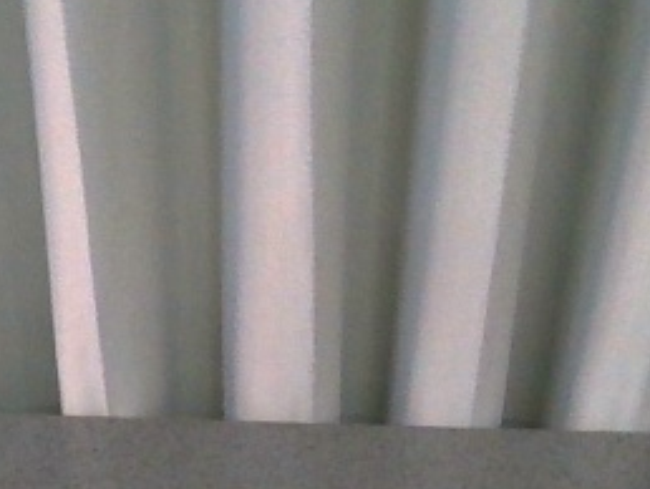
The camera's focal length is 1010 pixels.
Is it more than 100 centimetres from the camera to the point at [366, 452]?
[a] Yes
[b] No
[b] No
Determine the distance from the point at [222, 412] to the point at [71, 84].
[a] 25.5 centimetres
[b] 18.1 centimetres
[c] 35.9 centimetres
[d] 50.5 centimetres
[a] 25.5 centimetres
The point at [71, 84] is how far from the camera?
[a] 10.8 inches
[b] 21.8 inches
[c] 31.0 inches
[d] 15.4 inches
[b] 21.8 inches
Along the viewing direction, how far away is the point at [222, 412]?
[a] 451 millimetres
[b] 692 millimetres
[b] 692 millimetres
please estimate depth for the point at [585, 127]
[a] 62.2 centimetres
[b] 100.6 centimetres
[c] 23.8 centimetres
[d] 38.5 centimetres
[a] 62.2 centimetres
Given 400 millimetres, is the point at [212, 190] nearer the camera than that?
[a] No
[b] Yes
[a] No
